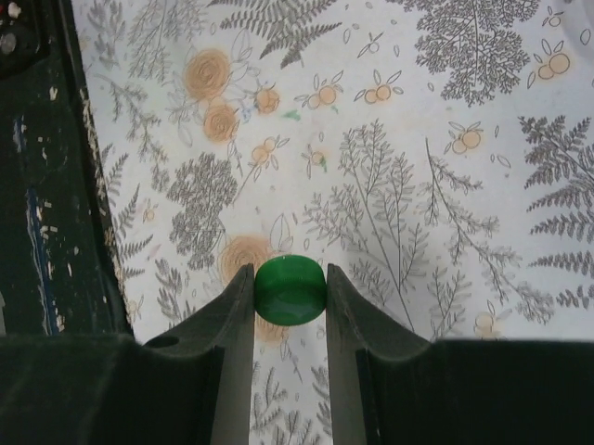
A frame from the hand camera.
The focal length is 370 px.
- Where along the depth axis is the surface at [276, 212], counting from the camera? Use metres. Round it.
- 0.25 m
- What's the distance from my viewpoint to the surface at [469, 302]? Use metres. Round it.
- 0.21 m
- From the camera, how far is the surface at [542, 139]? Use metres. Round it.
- 0.20 m
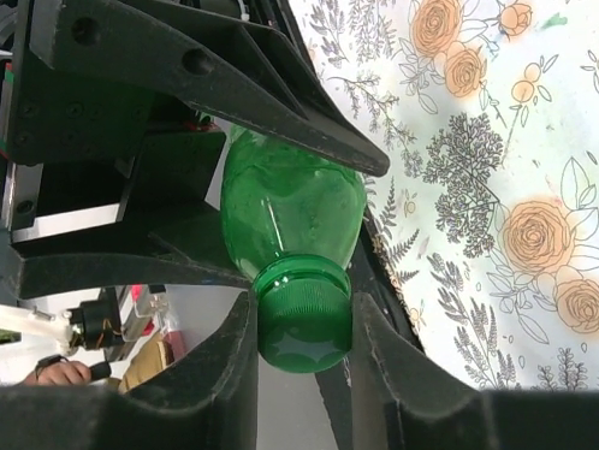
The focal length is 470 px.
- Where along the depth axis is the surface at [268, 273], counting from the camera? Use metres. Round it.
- 0.15 m
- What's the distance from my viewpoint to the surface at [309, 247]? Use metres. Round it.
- 0.16 m
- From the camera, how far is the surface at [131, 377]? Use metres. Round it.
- 1.07 m
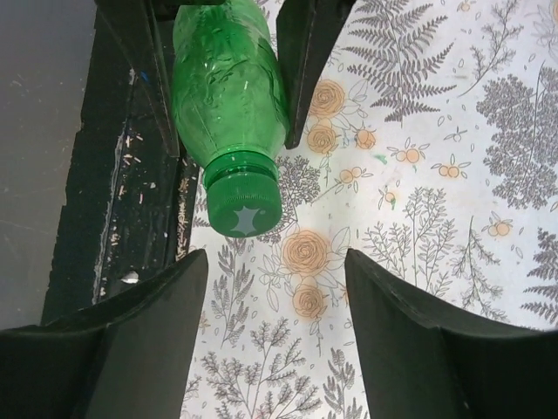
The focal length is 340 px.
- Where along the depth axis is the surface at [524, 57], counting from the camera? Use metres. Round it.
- 0.30 m
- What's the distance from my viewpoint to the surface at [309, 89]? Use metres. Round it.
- 0.17 m
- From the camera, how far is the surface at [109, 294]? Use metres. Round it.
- 0.32 m
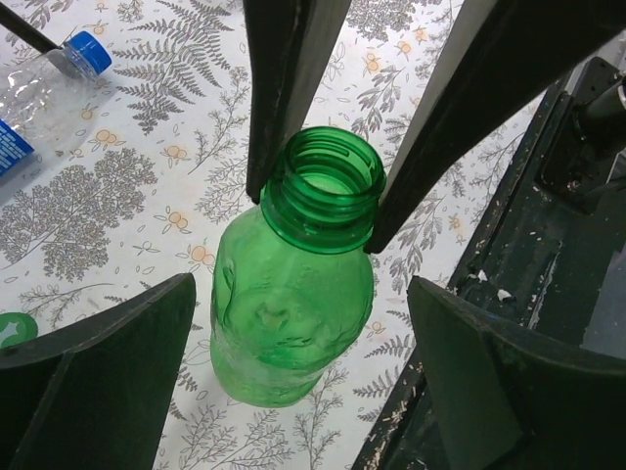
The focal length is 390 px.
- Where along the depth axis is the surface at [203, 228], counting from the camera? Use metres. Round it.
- 0.32 m
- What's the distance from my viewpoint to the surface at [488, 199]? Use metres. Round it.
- 0.38 m
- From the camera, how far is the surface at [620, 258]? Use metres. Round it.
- 0.39 m
